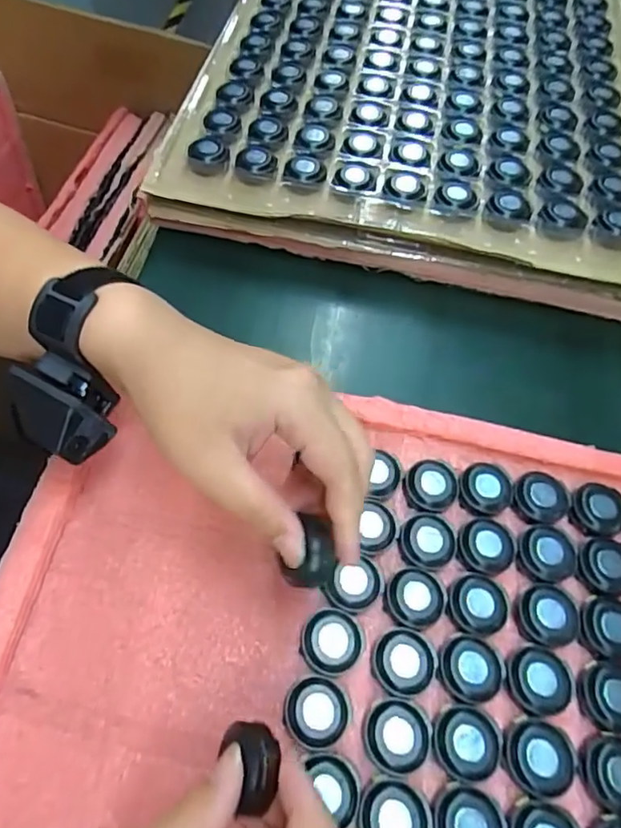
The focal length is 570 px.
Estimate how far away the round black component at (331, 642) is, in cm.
28.2
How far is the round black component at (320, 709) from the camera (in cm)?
26.6
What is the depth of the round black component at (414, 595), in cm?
29.4
